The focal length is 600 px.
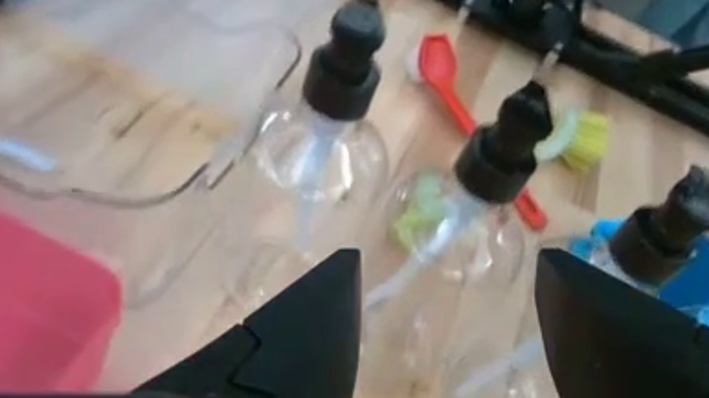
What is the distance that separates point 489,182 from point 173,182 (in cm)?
23.6

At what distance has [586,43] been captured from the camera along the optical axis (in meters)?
0.645

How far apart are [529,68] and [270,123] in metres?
0.415

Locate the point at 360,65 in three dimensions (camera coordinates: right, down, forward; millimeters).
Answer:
(3, -54, 239)

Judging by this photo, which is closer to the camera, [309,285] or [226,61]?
[309,285]

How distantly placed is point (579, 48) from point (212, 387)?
2.131ft

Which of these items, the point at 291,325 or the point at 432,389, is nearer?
the point at 291,325

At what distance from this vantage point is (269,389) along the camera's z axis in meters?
0.060

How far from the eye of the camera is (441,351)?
0.370 m

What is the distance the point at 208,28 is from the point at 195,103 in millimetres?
72

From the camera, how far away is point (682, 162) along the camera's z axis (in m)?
0.581

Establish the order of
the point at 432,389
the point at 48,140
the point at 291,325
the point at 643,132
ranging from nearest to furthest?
the point at 291,325, the point at 432,389, the point at 48,140, the point at 643,132

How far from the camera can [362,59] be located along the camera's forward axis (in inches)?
9.33

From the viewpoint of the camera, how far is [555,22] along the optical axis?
0.636m

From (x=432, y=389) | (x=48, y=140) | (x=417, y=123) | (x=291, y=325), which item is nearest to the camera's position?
(x=291, y=325)

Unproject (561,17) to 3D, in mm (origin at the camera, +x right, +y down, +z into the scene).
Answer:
(232, -204, 644)

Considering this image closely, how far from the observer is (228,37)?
39.3 cm

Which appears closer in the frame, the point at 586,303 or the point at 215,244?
the point at 586,303

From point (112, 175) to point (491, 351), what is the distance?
0.875 feet

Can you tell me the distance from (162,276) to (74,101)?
6.05 inches

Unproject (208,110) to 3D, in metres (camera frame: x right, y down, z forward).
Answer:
(-0.107, -0.066, 0.448)

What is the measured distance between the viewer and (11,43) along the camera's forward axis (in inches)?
17.25

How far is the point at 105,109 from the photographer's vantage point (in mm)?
424
